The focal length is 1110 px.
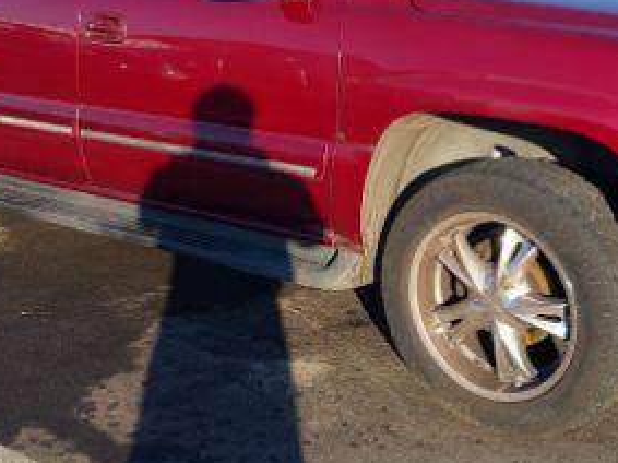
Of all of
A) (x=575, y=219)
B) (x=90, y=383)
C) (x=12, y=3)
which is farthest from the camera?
(x=12, y=3)

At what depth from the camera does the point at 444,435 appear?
361 centimetres

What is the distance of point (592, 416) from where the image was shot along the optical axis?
11.4ft

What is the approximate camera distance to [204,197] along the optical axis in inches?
168

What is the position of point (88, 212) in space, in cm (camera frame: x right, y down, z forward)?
(-93, -8, 467)

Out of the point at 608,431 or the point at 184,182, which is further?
the point at 184,182

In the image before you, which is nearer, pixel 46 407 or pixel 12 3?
pixel 46 407

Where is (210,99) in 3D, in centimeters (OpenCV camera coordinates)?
(-37, -49, 410)

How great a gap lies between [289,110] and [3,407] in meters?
1.40

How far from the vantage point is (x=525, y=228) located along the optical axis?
3434 millimetres

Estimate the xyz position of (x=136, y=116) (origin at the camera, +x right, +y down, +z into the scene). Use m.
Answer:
(-0.68, -0.45, 4.37)

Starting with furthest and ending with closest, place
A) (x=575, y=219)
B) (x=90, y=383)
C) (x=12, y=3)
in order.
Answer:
(x=12, y=3), (x=90, y=383), (x=575, y=219)

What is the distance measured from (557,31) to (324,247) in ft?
3.87

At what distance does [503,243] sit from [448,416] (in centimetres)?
62

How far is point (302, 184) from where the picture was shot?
3.96 meters

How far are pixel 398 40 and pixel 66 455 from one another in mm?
1678

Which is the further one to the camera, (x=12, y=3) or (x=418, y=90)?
(x=12, y=3)

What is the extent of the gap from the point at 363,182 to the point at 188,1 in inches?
39.9

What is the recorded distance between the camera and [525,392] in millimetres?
3597

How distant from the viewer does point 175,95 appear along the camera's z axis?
4205 millimetres

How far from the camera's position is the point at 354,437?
359 centimetres

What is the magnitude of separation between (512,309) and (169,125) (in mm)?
1522

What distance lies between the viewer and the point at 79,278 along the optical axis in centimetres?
511
